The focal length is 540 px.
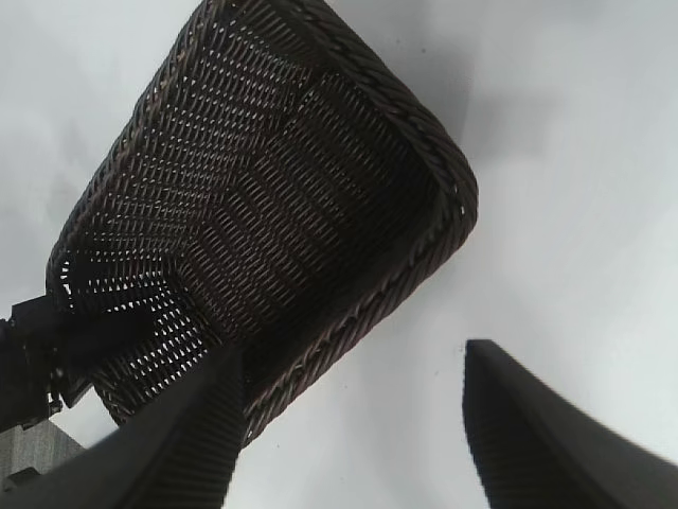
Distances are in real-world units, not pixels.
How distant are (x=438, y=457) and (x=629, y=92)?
0.23m

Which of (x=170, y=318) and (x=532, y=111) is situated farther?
(x=170, y=318)

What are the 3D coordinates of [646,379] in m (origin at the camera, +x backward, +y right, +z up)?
(-0.279, 0.155, -0.069)

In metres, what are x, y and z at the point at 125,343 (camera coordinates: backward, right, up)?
(-0.360, -0.143, -0.066)

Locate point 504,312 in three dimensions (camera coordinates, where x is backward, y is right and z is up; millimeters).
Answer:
(-310, 93, -40)

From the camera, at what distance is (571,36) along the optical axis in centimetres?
29.3

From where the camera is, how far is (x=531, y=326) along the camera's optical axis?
30.4 cm

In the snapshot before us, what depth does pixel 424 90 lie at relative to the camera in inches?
12.98

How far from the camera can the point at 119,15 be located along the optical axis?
449 mm

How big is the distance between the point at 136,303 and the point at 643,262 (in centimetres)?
31.6

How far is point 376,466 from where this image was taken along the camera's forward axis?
0.35 meters

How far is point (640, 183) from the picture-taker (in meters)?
0.28

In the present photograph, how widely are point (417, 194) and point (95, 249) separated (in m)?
0.21

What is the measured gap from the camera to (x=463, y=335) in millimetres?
322

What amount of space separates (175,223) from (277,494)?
20.4 centimetres

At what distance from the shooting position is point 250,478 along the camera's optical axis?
396 mm

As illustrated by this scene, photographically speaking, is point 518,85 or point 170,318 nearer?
point 518,85

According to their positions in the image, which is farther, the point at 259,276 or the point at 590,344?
the point at 259,276

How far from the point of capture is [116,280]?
1.225 ft

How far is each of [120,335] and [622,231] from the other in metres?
0.31
